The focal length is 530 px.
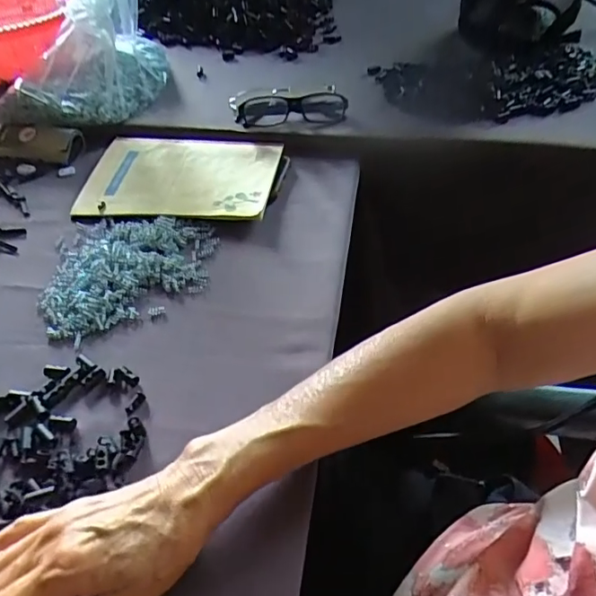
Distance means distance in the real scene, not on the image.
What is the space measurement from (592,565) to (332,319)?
253 millimetres

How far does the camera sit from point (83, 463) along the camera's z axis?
35.0 centimetres

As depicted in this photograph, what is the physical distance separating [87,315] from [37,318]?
50 mm

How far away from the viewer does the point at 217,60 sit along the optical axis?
0.785 m

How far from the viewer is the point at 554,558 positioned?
0.873ft

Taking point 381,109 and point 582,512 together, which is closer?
point 582,512

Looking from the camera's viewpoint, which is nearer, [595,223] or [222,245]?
[222,245]

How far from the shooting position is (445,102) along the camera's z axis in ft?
2.333

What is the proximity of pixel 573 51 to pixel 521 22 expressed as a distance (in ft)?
0.276

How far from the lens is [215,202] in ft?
1.797

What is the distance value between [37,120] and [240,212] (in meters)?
0.314

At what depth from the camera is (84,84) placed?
675mm

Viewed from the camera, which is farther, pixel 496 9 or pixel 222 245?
pixel 496 9

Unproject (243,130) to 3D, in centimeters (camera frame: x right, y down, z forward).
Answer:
(-6.6, -20.5, 64.5)

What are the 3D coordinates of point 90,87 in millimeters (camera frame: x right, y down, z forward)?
(-265, -269, 674)

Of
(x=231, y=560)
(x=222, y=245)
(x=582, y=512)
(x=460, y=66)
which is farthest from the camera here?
(x=460, y=66)

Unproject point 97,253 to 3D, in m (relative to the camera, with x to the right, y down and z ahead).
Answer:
(-0.188, -0.042, 0.495)

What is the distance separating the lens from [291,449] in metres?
0.311

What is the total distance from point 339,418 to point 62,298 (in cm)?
28.5

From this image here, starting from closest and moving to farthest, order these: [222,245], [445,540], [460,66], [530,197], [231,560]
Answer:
[231,560] → [445,540] → [222,245] → [530,197] → [460,66]

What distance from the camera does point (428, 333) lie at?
33.6 centimetres

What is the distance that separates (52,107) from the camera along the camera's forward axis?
0.638 meters

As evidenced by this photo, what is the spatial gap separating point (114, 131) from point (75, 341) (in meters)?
0.322
